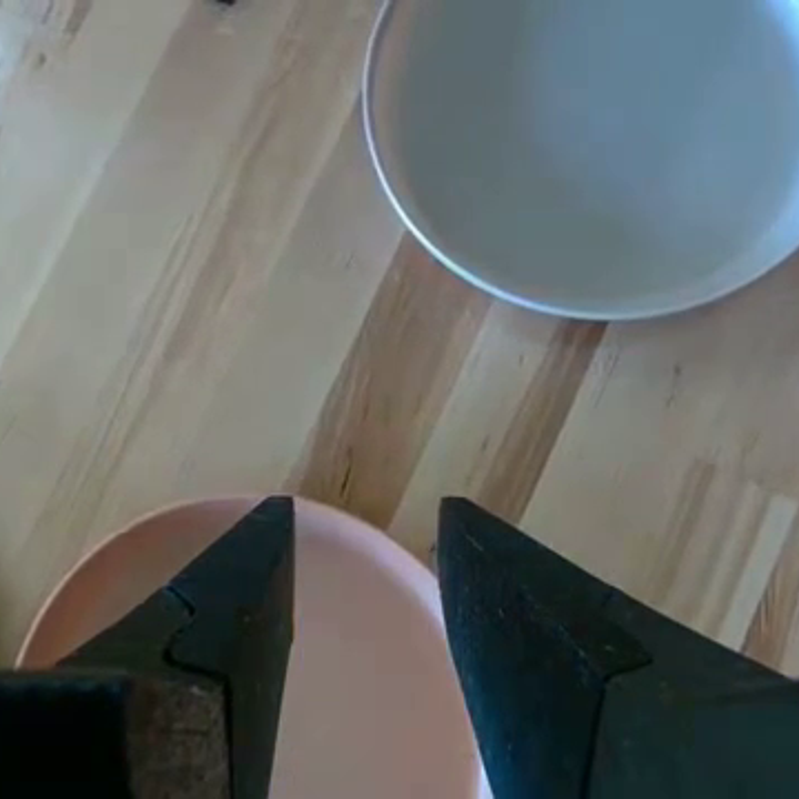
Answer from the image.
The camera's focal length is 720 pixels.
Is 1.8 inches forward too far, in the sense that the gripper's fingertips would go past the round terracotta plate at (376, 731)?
No.
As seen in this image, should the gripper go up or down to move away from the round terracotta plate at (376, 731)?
Up.
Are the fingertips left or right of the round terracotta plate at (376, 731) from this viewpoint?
Left.
